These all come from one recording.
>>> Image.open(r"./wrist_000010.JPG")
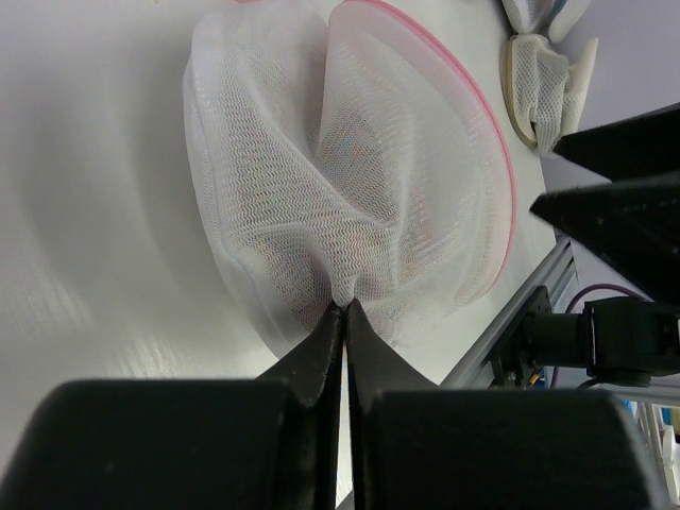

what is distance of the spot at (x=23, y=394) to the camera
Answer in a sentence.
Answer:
Its depth is about 14.6 cm.
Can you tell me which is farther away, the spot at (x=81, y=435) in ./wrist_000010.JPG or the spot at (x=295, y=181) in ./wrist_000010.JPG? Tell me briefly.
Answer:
Looks like the spot at (x=295, y=181) in ./wrist_000010.JPG.
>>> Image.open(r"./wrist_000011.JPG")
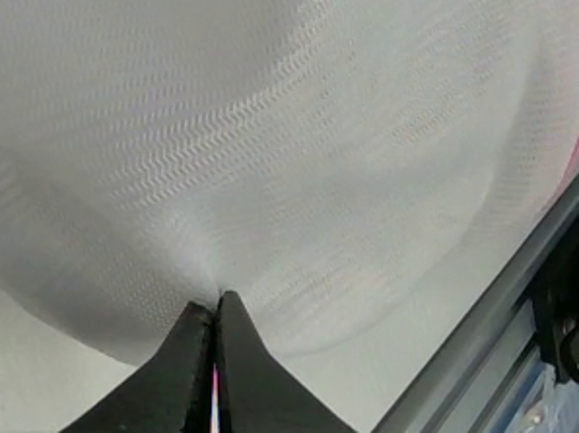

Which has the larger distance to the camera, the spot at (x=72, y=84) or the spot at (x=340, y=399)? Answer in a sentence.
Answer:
The spot at (x=340, y=399) sits farther back.
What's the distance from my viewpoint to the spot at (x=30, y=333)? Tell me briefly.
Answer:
Approximately 18.2 cm.
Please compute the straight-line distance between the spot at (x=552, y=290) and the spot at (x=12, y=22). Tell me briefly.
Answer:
34.4 cm
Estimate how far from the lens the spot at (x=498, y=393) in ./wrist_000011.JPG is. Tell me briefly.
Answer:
About 39.9 cm from the camera.
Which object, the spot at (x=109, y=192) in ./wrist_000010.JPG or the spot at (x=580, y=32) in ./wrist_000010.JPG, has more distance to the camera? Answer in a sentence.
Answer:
The spot at (x=580, y=32) in ./wrist_000010.JPG, it's more distant.
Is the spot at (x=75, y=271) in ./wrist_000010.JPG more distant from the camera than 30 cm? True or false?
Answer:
False.
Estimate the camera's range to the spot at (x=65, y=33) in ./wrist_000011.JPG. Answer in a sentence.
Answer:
Its depth is about 15.3 cm.
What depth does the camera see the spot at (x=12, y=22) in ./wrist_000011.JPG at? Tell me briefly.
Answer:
Roughly 14.9 cm from the viewpoint.
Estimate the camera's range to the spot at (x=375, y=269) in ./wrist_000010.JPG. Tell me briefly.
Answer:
About 14.6 cm.
